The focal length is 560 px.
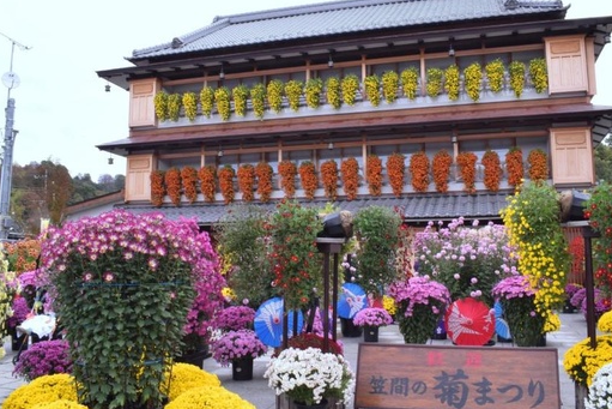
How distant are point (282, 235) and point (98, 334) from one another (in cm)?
265

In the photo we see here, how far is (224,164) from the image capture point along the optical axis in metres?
22.6

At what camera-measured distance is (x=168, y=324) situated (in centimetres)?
538

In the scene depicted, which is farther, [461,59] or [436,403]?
[461,59]

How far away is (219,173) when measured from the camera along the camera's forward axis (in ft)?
71.0

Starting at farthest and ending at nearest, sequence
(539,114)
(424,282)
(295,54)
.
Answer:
1. (295,54)
2. (539,114)
3. (424,282)

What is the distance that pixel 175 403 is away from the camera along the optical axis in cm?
503

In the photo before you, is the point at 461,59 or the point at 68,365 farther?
the point at 461,59

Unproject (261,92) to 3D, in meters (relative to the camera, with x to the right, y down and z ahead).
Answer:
(-1.68, -4.23, 21.16)

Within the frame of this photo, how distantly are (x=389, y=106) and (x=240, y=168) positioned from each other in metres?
6.09

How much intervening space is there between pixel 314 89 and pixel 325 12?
8.62m

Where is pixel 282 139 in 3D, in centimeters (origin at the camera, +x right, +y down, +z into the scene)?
(-91, -246, 2116)

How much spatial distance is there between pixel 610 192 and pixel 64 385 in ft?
20.1

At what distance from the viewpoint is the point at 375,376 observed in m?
6.97

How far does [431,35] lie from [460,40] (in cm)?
107

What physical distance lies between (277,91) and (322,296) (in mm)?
14399

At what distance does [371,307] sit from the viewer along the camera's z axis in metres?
13.1

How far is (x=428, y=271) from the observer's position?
37.3 ft

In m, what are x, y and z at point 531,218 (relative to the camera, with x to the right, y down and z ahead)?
(2.80, 0.18, 6.90)

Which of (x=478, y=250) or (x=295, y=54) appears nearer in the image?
(x=478, y=250)

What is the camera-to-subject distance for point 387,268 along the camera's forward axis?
861 cm

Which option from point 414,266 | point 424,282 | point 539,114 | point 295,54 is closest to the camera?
point 424,282

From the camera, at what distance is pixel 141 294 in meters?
5.16
